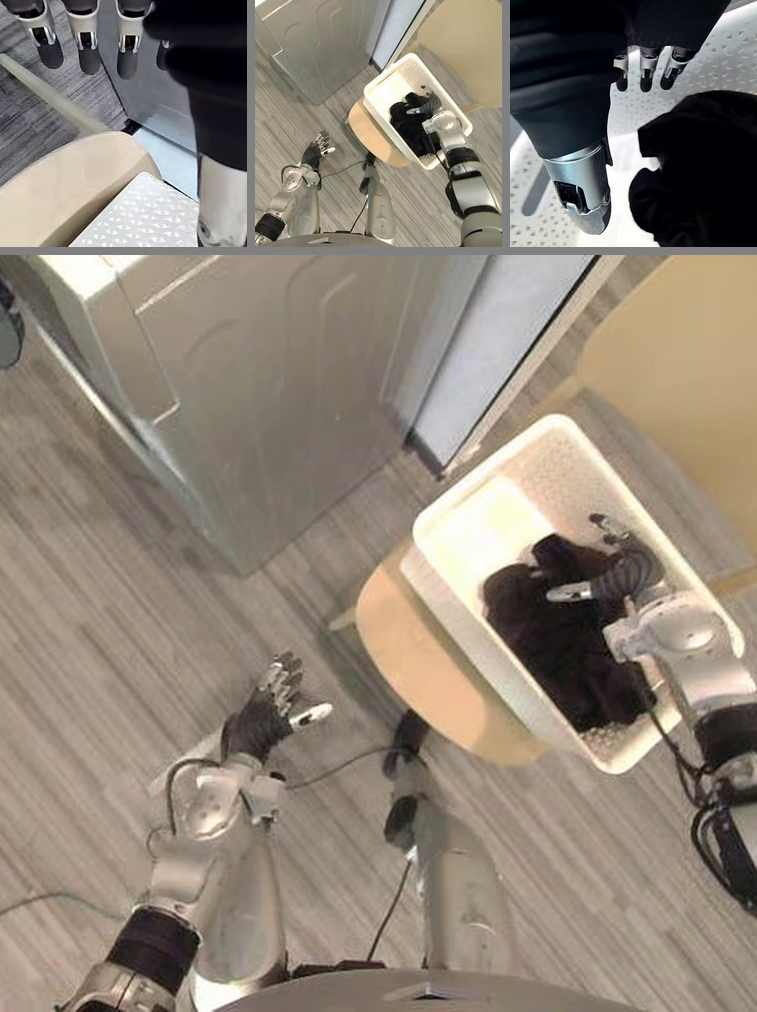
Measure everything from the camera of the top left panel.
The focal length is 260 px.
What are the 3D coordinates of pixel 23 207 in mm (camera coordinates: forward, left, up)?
(252, 100, -84)

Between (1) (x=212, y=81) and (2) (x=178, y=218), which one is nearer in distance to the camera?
(1) (x=212, y=81)

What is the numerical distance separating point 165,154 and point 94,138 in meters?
0.536

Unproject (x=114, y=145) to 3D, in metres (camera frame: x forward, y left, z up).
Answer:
(0.290, 0.010, -0.026)

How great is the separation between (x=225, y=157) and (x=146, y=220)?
23.6cm

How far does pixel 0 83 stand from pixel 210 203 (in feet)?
2.037

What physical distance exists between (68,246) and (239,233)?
0.248 m

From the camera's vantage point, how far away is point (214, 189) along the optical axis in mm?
71

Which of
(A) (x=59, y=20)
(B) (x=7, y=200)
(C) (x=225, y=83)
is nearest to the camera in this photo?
(C) (x=225, y=83)

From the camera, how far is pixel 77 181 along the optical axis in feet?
0.921

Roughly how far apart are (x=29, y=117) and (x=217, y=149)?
2.204 ft

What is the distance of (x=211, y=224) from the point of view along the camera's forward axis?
82mm

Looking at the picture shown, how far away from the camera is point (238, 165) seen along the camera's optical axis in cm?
6.1

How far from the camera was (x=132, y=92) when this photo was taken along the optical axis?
2.488 ft

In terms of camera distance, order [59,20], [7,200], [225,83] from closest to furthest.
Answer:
[225,83] → [7,200] → [59,20]

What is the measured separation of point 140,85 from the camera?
69.4cm

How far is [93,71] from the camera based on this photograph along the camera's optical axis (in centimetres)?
16.8

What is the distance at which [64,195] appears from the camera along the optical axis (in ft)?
0.912

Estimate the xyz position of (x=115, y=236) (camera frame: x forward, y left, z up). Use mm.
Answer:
(275, 9, -122)

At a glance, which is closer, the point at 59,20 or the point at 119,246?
the point at 119,246

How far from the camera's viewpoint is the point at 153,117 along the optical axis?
2.549ft

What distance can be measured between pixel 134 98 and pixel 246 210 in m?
0.716

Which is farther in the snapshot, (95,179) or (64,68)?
(64,68)
